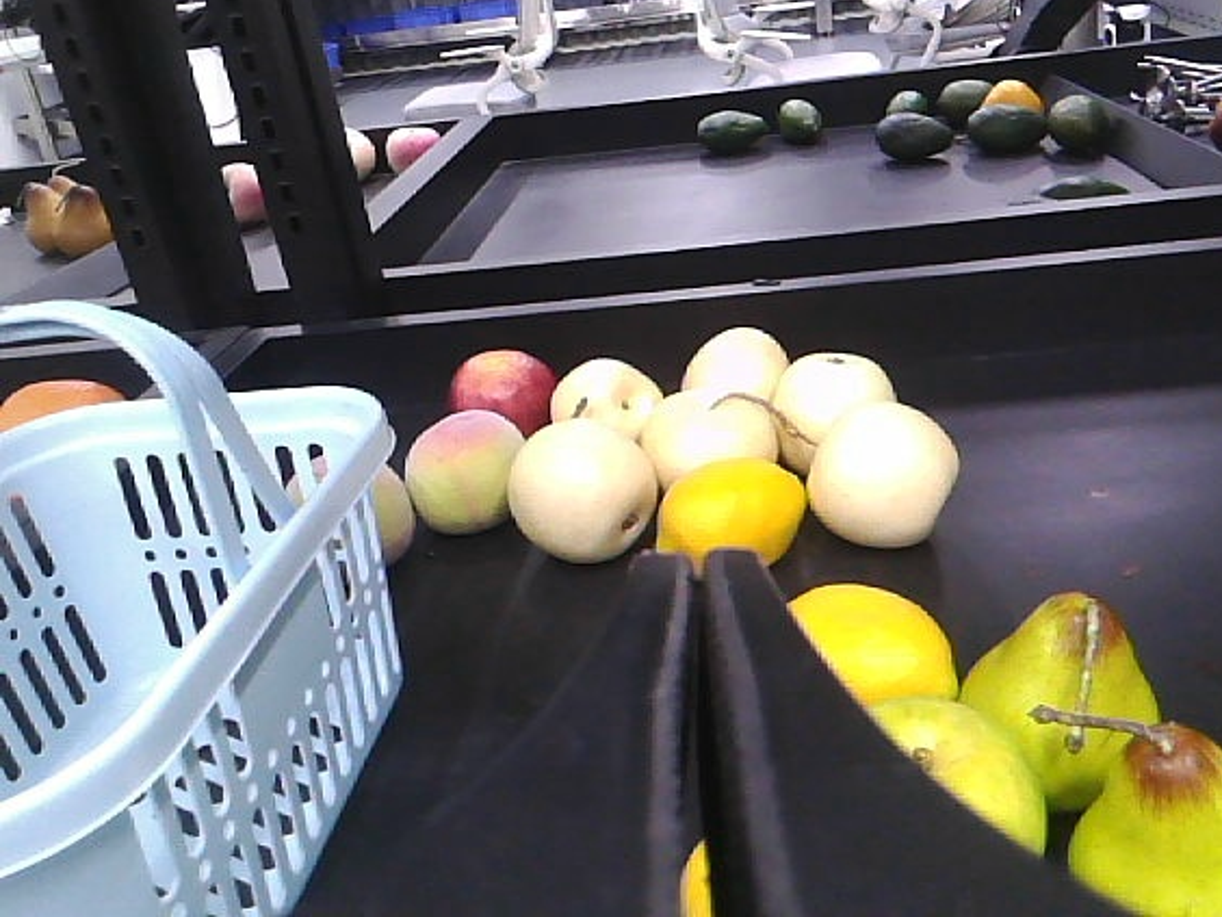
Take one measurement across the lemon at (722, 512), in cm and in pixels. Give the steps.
Physical size ≈ 7.8 cm
Edge pixels: (659, 512), (802, 512)
Size in pixels = 802 - 659 = 143 px
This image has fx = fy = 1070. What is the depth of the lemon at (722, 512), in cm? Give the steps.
Depth = focal length · physical size / size in pixels = 1070 · 7.8 / 143 = 58.4 cm
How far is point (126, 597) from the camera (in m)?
0.546
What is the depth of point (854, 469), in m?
0.574
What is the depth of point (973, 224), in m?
0.882
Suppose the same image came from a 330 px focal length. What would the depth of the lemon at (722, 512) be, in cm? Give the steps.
Depth = focal length · physical size / size in pixels = 330 · 7.8 / 143 = 18.0 cm
